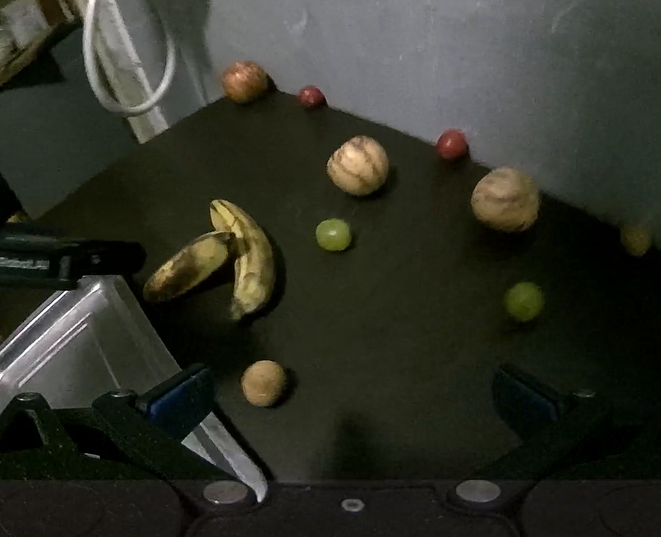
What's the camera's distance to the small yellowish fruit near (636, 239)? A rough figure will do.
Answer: 10 inches
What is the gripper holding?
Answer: The gripper isn't holding anything.
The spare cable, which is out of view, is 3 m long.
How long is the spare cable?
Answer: The spare cable is 3 m long.
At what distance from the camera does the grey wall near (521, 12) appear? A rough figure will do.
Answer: 10 inches
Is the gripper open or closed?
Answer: It is open.
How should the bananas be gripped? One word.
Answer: Gently
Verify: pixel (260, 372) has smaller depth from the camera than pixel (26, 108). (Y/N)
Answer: Y
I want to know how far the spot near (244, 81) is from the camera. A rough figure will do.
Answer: 21 inches
